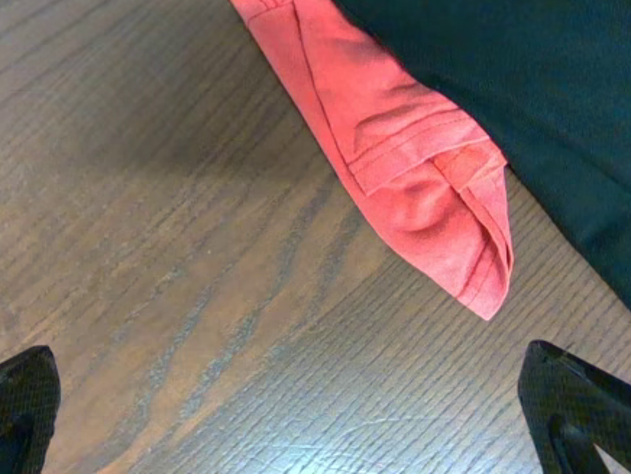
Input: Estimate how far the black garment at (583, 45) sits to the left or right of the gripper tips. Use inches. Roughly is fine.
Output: 6 in to the right
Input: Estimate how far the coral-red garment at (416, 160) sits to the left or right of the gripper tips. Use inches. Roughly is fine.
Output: 2 in to the right
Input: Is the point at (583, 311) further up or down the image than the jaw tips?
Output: up
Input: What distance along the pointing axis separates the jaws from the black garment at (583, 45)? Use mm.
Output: about 169 mm
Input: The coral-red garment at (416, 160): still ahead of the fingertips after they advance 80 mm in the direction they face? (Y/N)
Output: Y
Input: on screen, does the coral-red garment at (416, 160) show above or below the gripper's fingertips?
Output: above
